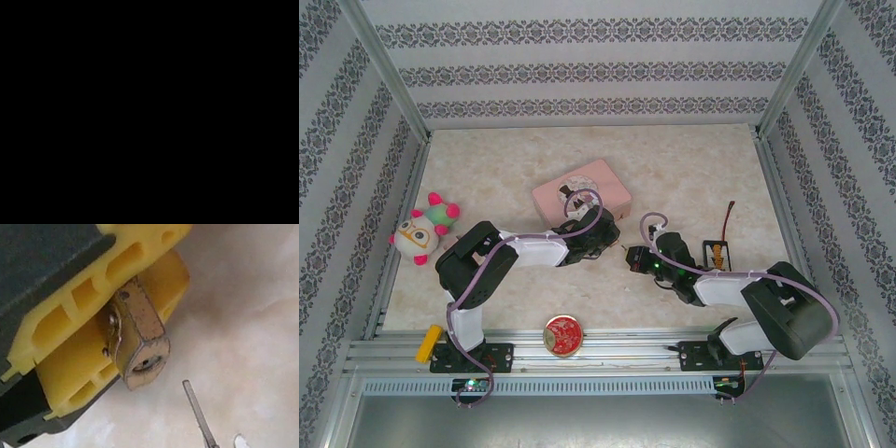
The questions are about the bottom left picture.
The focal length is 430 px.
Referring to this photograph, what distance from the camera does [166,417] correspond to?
170 mm

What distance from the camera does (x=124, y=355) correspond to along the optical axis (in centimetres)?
11.5

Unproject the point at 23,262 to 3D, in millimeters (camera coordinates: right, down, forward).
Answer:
(-25, -15, 91)

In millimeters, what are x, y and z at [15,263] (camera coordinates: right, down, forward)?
(-26, -15, 90)

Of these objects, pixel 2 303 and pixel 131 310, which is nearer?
pixel 2 303

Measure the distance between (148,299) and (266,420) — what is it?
0.056 m

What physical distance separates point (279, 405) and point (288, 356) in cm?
1.5

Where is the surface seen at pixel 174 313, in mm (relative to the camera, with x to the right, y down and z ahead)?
(10, -9, 178)

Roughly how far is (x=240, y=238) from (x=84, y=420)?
0.118m

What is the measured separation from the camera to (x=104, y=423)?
0.202 m

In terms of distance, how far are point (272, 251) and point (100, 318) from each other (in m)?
0.063

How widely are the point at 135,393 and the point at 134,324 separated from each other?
0.274 ft

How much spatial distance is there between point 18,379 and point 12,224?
35mm

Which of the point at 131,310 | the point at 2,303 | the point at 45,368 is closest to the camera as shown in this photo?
the point at 2,303

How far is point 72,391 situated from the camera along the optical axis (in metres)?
0.131

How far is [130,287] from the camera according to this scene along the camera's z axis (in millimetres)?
113

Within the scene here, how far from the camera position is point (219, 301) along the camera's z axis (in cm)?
15.8

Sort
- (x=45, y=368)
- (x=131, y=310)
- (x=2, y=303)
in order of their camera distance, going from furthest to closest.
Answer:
(x=45, y=368)
(x=131, y=310)
(x=2, y=303)

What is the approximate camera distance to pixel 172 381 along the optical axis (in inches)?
6.72

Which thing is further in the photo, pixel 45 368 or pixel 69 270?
pixel 45 368

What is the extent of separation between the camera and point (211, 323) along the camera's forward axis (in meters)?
0.159

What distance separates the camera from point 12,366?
0.099 meters
